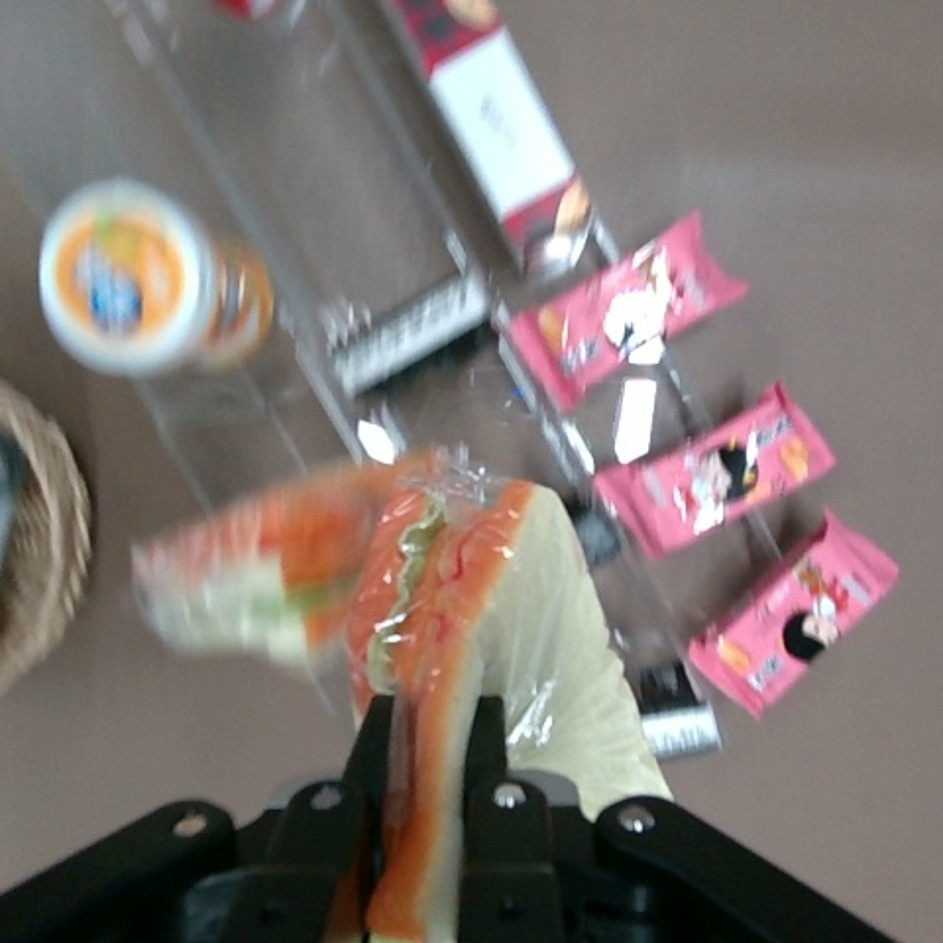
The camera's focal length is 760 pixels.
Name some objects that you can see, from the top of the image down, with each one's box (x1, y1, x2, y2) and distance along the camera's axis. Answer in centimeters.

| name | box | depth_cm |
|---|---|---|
| red and white box | [385, 0, 591, 267] | 35.2 |
| jar with white lid | [39, 179, 275, 375] | 24.7 |
| pink snack packet | [509, 212, 749, 413] | 40.7 |
| pink snack packet | [593, 383, 835, 558] | 41.5 |
| clear plastic package | [348, 470, 670, 939] | 15.3 |
| pink snack packet | [690, 511, 898, 717] | 42.2 |

